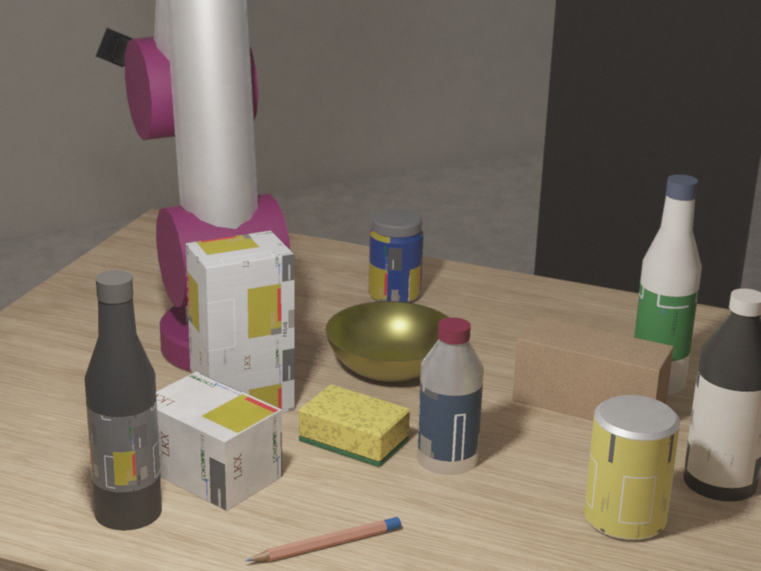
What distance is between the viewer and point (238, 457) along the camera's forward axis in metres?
1.23

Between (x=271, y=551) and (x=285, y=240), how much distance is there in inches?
15.38

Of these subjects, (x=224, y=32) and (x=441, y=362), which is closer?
(x=441, y=362)

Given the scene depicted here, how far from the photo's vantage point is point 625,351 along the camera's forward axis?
1388 millimetres

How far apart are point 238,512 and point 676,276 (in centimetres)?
50.5

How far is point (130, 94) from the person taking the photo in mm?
1499

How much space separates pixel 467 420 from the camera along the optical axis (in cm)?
128.5

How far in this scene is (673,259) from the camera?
1399mm

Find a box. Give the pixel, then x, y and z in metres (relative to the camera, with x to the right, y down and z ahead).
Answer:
[218,440], at (-0.143, 0.137, 1.216)

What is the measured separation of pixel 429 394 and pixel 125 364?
0.951ft

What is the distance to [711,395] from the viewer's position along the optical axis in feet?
4.08

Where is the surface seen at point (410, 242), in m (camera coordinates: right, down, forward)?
(0.035, -0.050, 1.603)

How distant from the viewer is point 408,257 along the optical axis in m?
1.61

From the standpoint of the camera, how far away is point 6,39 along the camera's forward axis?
374.1cm

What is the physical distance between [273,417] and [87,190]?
9.510ft

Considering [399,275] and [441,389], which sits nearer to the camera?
[441,389]

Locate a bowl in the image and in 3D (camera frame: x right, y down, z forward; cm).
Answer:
(384, 338), at (0.5, 5.9, 153.4)

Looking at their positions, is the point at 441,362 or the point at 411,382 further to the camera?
the point at 411,382

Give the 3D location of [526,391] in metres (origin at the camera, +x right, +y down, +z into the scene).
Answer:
(0.151, 0.110, 1.425)
